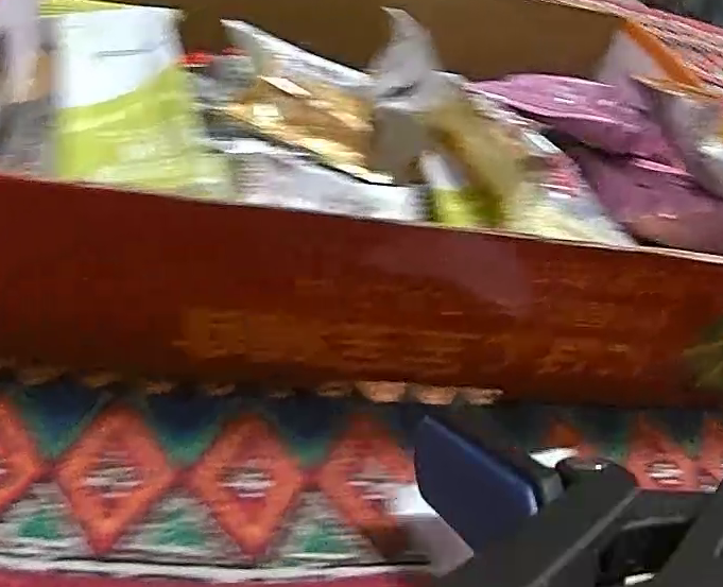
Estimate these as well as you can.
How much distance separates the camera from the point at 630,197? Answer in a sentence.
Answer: I'd say 28.6 centimetres.
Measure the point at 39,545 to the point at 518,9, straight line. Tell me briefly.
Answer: approx 34.6 centimetres
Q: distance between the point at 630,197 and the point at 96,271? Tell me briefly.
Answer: approx 19.4 centimetres
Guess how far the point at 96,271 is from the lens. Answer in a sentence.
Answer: Its depth is about 19.9 centimetres.
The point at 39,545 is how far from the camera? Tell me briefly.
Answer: Looks like 18.0 centimetres.
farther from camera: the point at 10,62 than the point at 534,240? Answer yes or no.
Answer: yes
